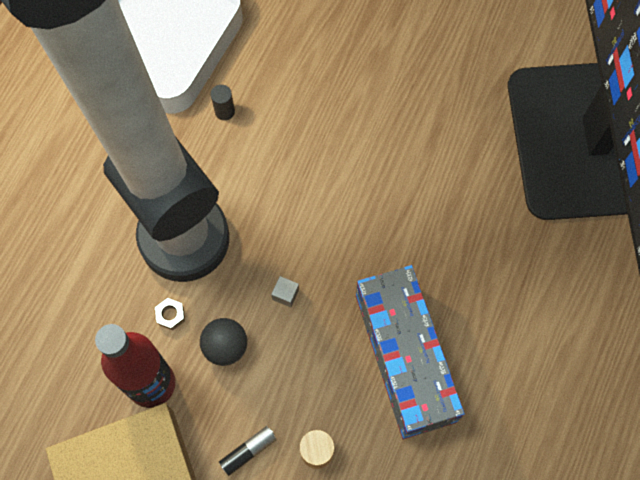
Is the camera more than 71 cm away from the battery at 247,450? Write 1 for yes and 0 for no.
1

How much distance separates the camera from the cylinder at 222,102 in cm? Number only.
121.1

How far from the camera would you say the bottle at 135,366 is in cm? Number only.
97.8

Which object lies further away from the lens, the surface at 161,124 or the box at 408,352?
box at 408,352

